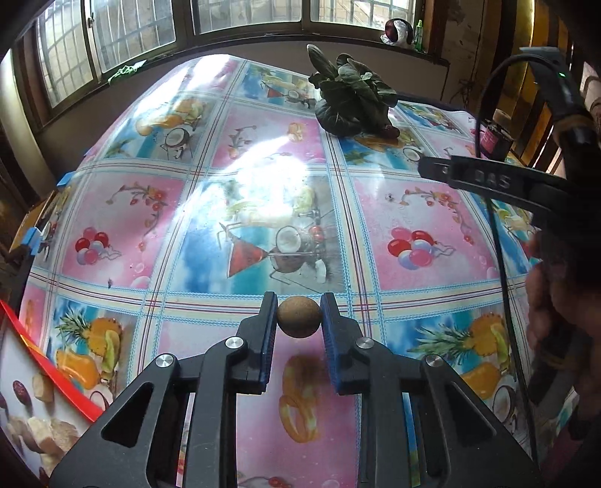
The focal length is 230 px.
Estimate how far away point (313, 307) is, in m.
0.110
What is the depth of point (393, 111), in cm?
35.1
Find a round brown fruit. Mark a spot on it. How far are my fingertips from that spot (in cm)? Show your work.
Where the fingertips would meet: at (297, 305), depth ~ 13.1 cm
Round brown fruit: at (299, 314), depth ~ 10.6 cm
Forward = object depth - fingertip depth = 10.6 - 13.1 = -2.5 cm
Right of the fingertips ~ 0.1 cm
Down from the fingertips ~ -0.2 cm
Distance = sqrt(forward**2 + right**2 + down**2) = sqrt((-2.5)**2 + 0.1**2 + (-0.2)**2) = 2.5 cm
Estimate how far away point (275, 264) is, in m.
0.163
